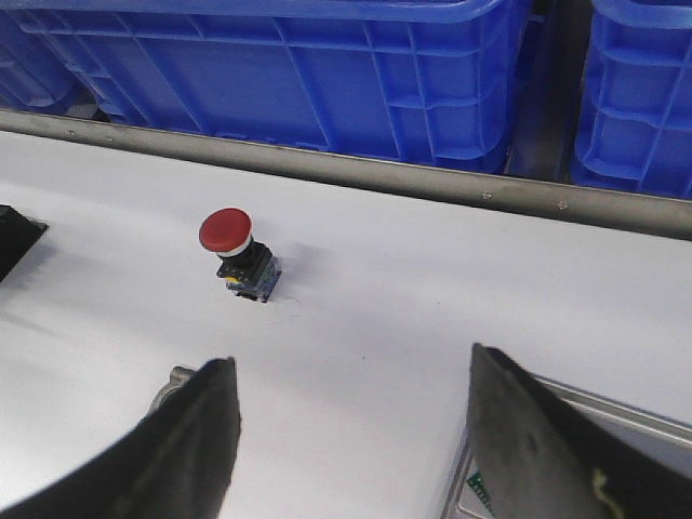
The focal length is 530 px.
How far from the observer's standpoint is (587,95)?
35.6 cm

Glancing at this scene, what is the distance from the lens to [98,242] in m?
0.51

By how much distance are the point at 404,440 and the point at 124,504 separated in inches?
11.69

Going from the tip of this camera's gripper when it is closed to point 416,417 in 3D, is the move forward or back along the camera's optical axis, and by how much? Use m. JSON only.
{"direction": "forward", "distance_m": 0.230}

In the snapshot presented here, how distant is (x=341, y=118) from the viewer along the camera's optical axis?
428 mm

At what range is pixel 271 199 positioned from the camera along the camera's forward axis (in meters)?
0.49

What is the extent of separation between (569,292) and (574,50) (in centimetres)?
21.3

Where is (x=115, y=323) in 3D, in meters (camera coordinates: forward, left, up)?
(0.443, 0.188, -0.063)

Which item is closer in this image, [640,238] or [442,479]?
[442,479]

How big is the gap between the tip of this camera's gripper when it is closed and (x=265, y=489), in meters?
0.26

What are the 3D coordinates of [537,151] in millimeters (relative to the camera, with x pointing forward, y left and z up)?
(409, -149, 73)

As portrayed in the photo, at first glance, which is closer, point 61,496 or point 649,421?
point 61,496

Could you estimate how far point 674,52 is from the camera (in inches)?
10.98

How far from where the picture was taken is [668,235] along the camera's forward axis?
393mm

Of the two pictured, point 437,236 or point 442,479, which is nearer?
point 442,479

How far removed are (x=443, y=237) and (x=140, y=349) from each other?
0.26m

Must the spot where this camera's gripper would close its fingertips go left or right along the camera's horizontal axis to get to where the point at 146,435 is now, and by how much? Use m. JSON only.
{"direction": "left", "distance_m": 0.033}

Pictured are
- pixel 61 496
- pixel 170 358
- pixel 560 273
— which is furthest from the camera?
pixel 170 358

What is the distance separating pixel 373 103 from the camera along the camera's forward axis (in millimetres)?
396

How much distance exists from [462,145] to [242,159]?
218mm

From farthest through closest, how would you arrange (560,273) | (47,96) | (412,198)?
(47,96), (412,198), (560,273)

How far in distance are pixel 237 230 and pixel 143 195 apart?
0.21 metres

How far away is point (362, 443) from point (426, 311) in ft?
0.34

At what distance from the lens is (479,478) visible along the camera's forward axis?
0.32 m

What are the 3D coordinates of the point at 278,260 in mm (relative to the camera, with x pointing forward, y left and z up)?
(438, 53, -11)

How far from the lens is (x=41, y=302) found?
47.4 centimetres

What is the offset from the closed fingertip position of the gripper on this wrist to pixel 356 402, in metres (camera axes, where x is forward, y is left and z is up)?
(0.244, -0.006, -0.073)
